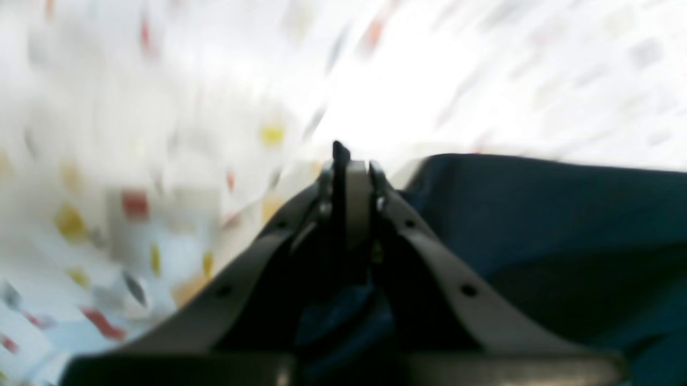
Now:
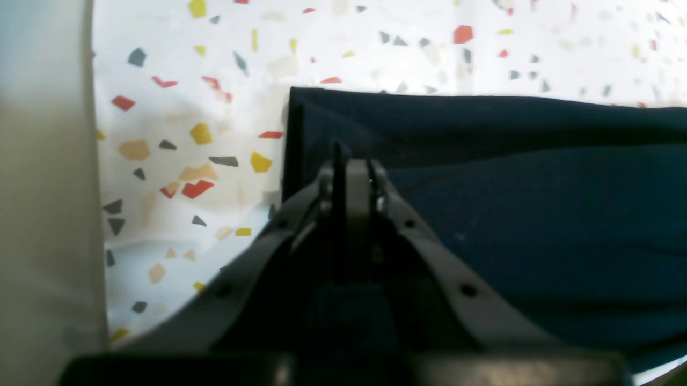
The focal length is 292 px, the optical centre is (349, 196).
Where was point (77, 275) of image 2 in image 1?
out of view
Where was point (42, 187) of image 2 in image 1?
out of view
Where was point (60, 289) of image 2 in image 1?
out of view
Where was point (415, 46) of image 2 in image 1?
hidden
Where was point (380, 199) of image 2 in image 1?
on the gripper
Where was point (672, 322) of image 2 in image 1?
out of view
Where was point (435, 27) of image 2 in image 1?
hidden
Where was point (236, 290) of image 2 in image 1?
on the gripper
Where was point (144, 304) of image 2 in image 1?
out of view
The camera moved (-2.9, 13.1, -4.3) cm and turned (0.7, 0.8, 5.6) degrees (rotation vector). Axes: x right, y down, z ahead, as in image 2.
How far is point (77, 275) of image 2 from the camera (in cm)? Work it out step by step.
Match in image 1: out of view, so can't triangulate
Depth ≈ 17.2 cm
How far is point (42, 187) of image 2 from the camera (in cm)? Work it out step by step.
Match in image 1: out of view, so can't triangulate
Depth ≈ 16.6 cm
